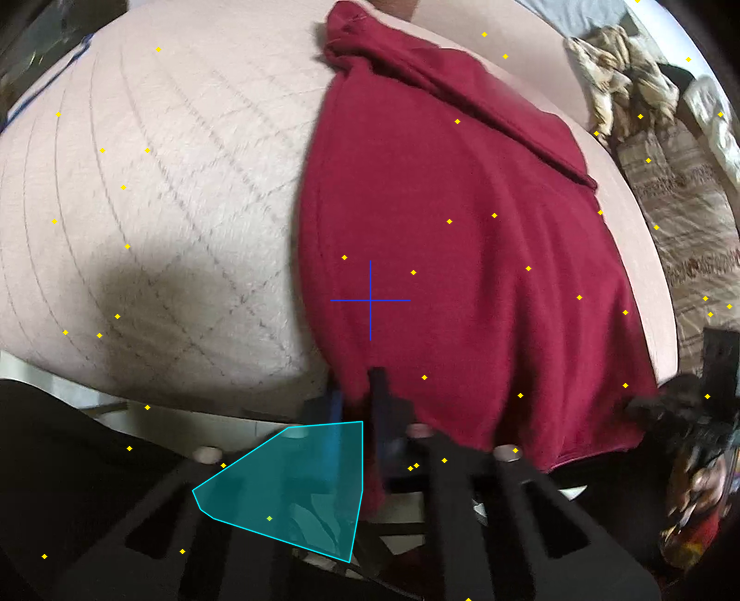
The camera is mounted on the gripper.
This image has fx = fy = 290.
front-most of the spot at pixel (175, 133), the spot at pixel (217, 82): spot at pixel (175, 133)
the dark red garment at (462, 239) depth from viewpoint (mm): 140
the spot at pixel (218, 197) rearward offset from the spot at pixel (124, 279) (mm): 25
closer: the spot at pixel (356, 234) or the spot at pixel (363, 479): spot at pixel (363, 479)
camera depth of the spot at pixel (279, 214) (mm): 123
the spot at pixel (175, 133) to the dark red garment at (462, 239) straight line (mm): 175
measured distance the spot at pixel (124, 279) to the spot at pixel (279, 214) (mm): 77
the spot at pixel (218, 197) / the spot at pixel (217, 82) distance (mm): 122
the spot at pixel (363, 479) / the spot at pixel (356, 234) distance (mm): 105
